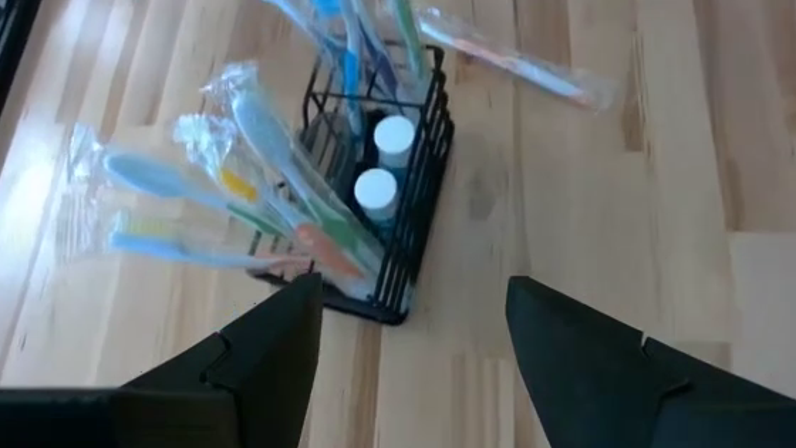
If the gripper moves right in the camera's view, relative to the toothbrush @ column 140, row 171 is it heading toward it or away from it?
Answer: away from it
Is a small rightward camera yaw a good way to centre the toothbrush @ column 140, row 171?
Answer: no
